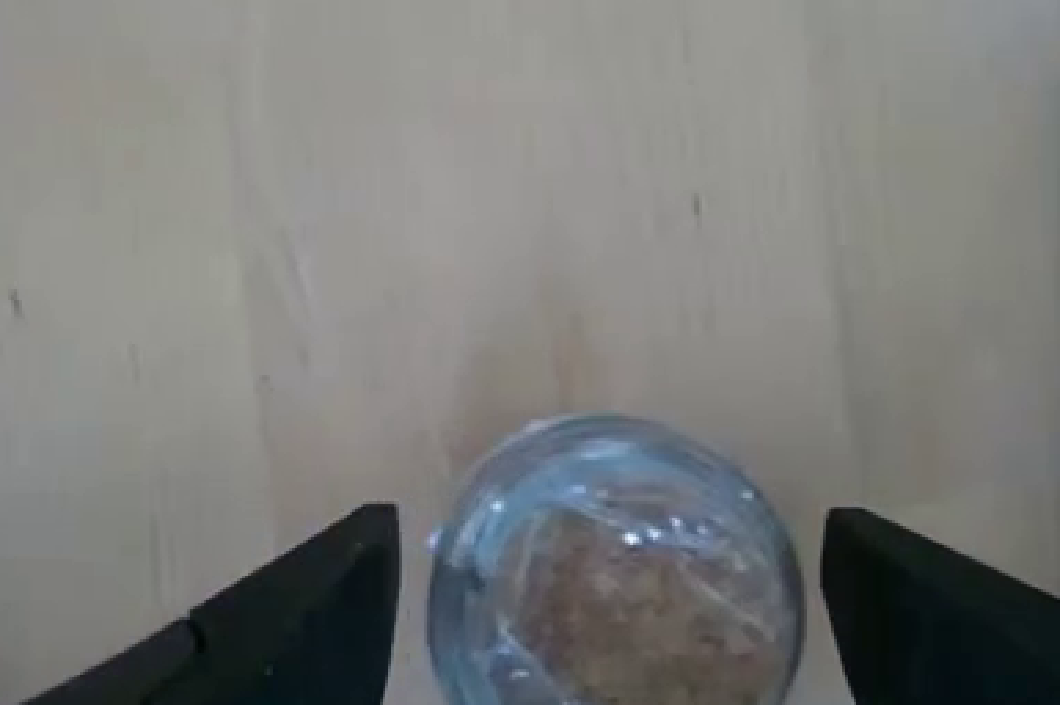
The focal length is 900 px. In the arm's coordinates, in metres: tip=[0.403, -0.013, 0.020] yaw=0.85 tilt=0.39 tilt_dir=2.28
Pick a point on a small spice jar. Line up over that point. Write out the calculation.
Small spice jar: at (618, 593)
Going straight down, the gripper lands at: (623, 546)
Error right in the picture ≈ -0.004 m
Error up in the picture ≈ -0.002 m
Picture right, in the arm's axes = (cos(yaw), sin(yaw)) = (cos(0.85), sin(0.85)) = (0.660, 0.751)
Picture up, in the arm's axes = (-sin(yaw), cos(yaw)) = (-0.751, 0.660)
Move = error right · picture right + error up · picture up = -0.004 · (0.660, 0.751) + (-0.002) · (-0.751, 0.660) = (-0.001, -0.004) m
New position = tip + move = (0.403, -0.013) + (-0.001, -0.004) = (0.402, -0.017) m
Length of the move = √((-0.001)² + (-0.004)²) = 0.004 m
Lined up already (within 0.02 m)? 0.004 < 0.02, so yes
